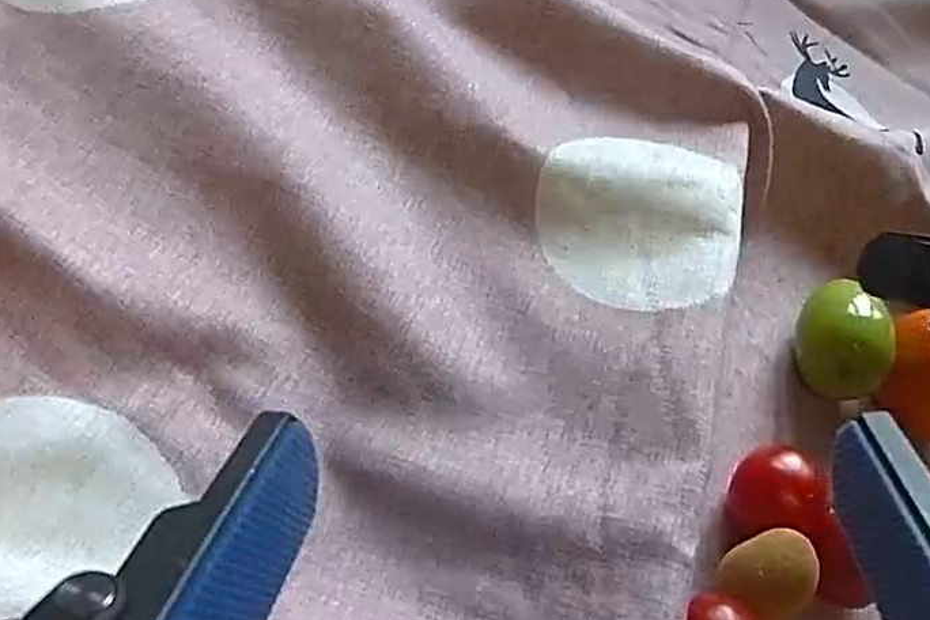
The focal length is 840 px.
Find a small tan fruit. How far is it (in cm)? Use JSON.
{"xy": [770, 574], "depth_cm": 18.9}
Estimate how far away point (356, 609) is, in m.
0.15
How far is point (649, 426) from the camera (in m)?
0.20
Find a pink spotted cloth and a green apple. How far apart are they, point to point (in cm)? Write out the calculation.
Pink spotted cloth: at (422, 33), depth ≈ 25.5 cm
Green apple: at (845, 328), depth ≈ 25.3 cm
Offset across the image ≈ 16.2 cm
Depth offset = 25.5 − 25.3 = 0.2 cm
Distance = √(offset across the image² + depth offset²) = √(16.2² + 0.2²) = 16.2 cm
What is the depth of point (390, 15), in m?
0.25
